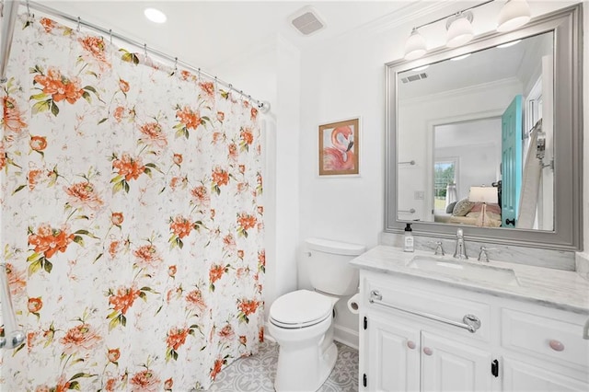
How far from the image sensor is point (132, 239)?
3.89ft

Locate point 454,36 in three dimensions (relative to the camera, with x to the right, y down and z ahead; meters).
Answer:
(0.88, -0.88, 1.34)

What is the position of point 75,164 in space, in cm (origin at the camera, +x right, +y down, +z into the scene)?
(-91, -13, 102)

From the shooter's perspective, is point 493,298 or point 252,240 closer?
point 493,298

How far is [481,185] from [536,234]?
340 millimetres

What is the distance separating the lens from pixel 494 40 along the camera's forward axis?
53.5 inches

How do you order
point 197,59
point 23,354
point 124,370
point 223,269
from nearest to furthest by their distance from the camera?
point 23,354
point 124,370
point 223,269
point 197,59

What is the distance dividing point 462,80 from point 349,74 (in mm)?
757

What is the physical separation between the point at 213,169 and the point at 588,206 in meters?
1.93

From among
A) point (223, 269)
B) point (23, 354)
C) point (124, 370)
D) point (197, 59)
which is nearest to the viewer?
point (23, 354)

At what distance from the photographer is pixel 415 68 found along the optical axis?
5.23 ft

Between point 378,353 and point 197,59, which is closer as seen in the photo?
point 378,353

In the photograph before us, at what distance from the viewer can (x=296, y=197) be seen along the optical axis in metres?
2.16

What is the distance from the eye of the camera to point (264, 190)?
6.66ft

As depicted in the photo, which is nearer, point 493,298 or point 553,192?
point 493,298

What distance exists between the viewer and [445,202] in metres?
1.51

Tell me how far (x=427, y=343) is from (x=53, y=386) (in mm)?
1609

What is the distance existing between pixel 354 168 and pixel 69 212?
1.64 metres

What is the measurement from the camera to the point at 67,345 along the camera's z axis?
3.37 ft

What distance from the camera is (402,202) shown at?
1.66 m

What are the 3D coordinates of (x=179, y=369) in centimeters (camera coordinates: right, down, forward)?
(-65, 98, 139)

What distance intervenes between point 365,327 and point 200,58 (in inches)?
99.3

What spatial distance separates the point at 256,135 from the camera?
1910 millimetres
